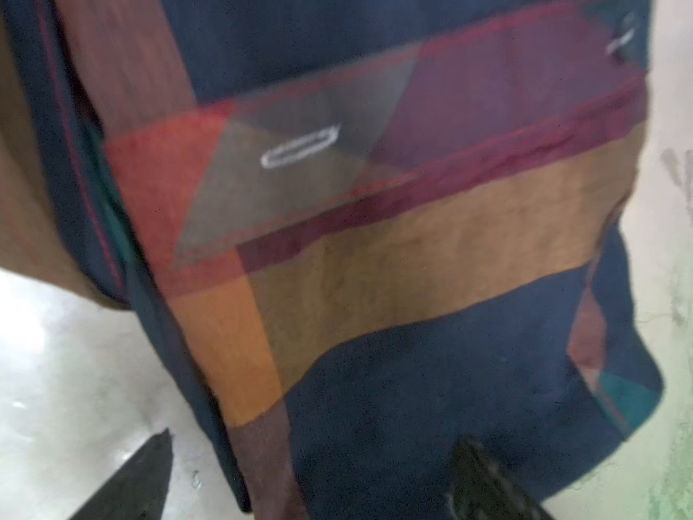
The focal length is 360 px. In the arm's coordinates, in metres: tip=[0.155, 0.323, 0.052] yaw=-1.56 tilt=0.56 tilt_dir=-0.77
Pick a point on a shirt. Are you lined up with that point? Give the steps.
Shirt: pixel (387, 206)
Where the gripper would land: (264, 398)
Error right in the picture ≈ 0.023 m
Error up in the picture ≈ 0.063 m
Picture right, in the arm's axes = (cos(yaw), sin(yaw)) = (cos(-1.56), sin(-1.56)) = (0.011, -1.000)
Picture up, in the arm's axes = (-sin(yaw), cos(yaw)) = (1.000, 0.011)
Move = error right × picture right + error up × picture up = 0.023 × (0.011, -1.000) + 0.063 × (1.000, 0.011) = (0.063, -0.022) m
Target = tip + move = (0.155, 0.323) + (0.063, -0.022) = (0.218, 0.301) m
Distance to move = √(0.063² + (-0.022)²) = 0.067 m
Lined up (within 0.02 m)? 0.067 ≥ 0.02, so no
